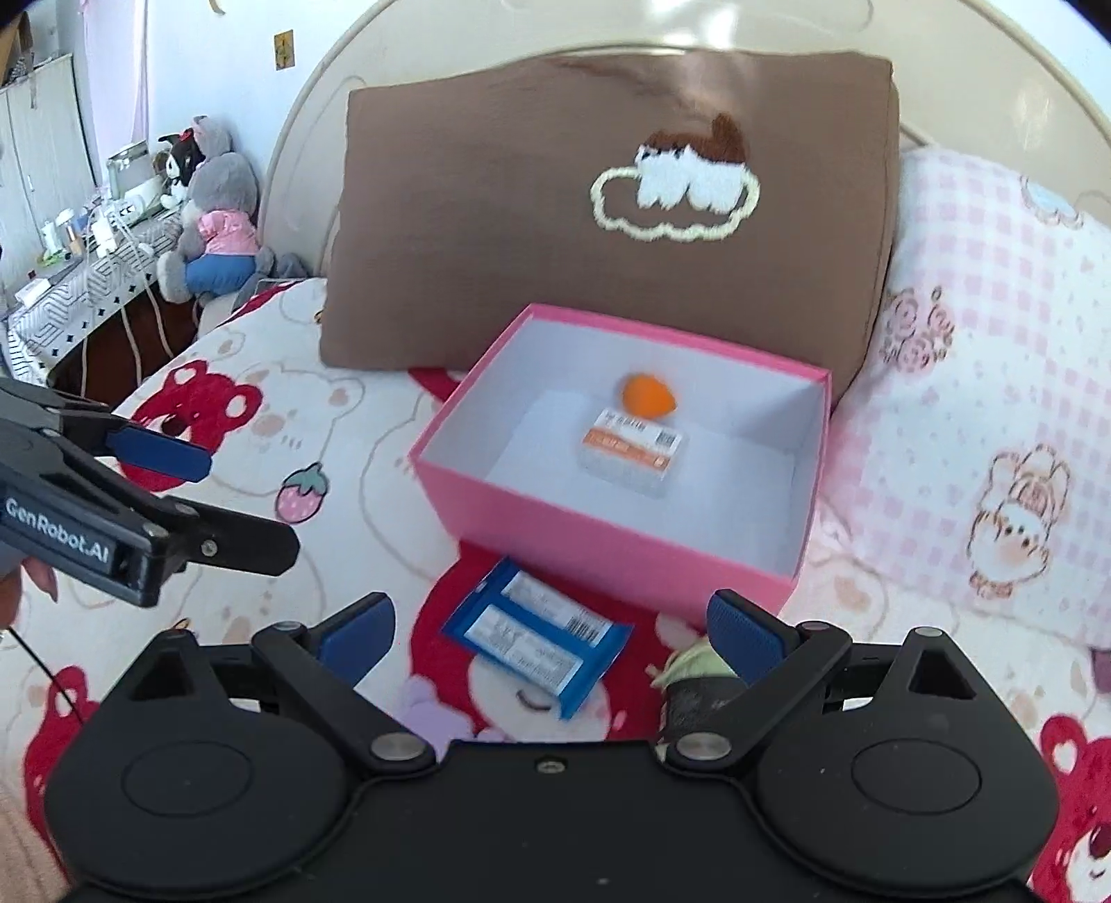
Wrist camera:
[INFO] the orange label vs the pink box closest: the pink box
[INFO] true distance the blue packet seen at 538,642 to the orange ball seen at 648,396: 230 mm
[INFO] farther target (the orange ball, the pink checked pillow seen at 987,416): the orange ball
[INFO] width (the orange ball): 50 mm
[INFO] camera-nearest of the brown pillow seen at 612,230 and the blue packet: the blue packet
